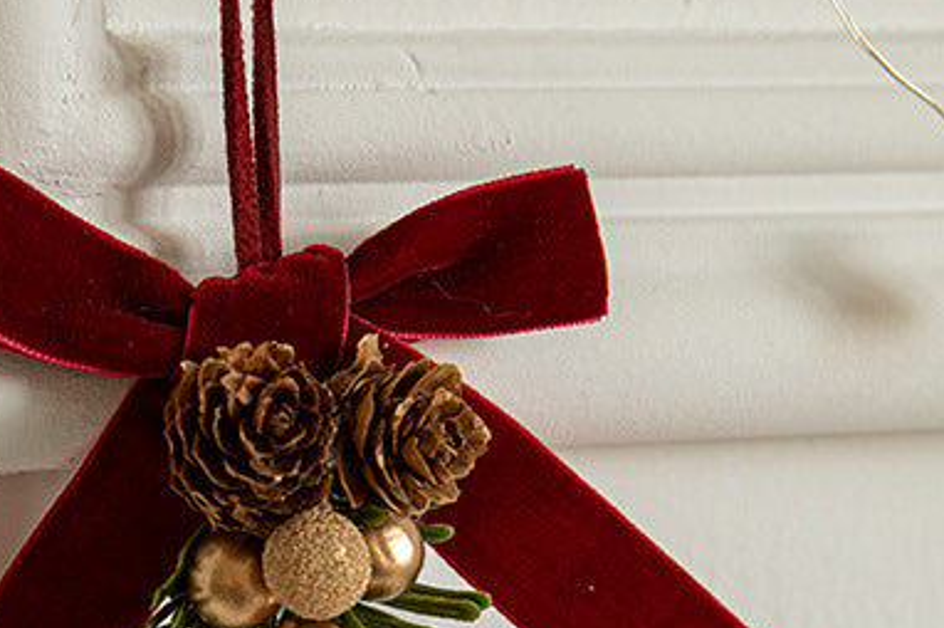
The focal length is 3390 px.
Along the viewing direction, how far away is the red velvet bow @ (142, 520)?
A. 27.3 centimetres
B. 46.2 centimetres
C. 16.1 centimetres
B.
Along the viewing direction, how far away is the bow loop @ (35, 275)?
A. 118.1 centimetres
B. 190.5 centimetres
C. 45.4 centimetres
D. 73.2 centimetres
C.
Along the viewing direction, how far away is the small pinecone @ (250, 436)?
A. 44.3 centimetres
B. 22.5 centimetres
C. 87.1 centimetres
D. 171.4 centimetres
A.
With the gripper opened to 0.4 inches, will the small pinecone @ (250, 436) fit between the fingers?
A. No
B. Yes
A.
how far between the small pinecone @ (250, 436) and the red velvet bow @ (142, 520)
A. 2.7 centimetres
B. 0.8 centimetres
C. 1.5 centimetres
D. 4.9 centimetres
A.
